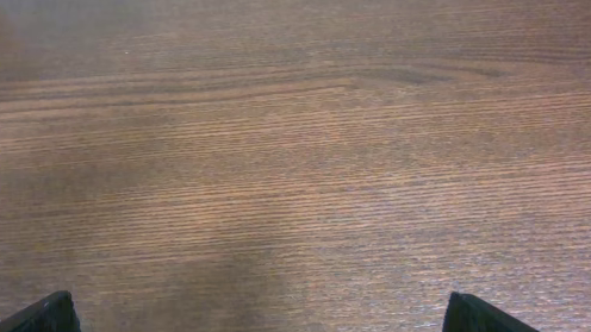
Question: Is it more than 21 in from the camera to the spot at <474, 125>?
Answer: No

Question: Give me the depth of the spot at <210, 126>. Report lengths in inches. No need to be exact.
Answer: 9 in

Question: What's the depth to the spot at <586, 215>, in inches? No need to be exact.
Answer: 8 in

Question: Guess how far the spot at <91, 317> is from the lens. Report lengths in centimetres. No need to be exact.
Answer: 18 cm

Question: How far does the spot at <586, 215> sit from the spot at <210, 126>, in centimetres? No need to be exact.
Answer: 21 cm

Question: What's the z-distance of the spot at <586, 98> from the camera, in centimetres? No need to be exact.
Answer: 26 cm

